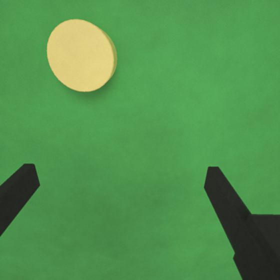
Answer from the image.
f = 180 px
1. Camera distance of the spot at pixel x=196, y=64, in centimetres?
16 centimetres
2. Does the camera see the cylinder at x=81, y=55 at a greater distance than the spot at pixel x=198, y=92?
No
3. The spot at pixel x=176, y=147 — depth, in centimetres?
19 centimetres
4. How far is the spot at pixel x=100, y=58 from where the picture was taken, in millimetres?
132 millimetres
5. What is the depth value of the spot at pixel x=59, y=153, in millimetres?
195 millimetres
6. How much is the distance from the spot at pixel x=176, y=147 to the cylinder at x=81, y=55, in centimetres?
12 centimetres
